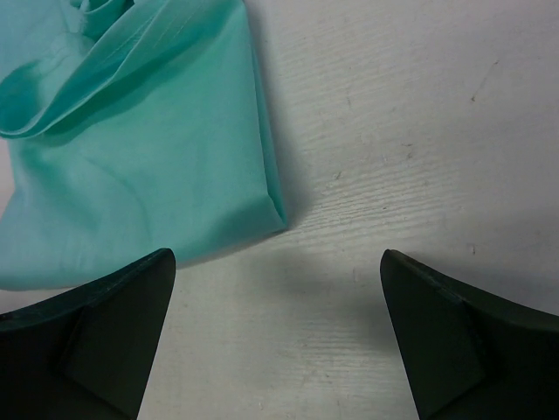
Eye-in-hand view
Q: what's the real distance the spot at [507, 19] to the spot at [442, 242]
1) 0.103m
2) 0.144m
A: 1) 0.103m
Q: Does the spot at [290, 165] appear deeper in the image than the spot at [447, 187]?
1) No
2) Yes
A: 2) Yes
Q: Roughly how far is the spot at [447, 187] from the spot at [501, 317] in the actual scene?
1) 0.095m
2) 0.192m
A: 1) 0.095m
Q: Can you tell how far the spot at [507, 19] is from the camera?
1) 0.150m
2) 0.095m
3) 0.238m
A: 1) 0.150m
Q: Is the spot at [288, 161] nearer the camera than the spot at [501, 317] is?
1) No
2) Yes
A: 1) No
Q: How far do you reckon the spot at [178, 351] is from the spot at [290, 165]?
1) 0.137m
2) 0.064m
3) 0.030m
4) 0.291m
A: 1) 0.137m
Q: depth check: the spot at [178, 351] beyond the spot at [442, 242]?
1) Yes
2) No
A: 1) Yes
